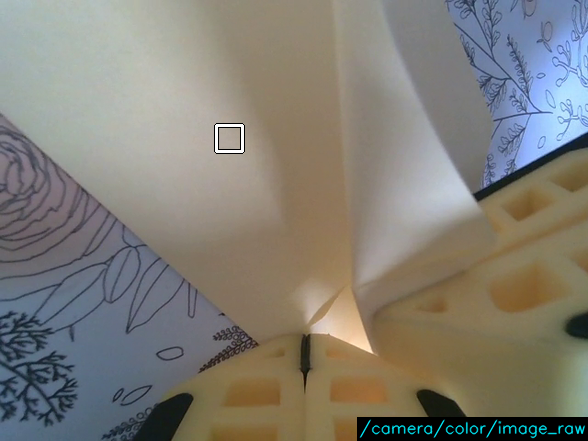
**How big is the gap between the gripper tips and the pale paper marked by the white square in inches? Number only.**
2.3

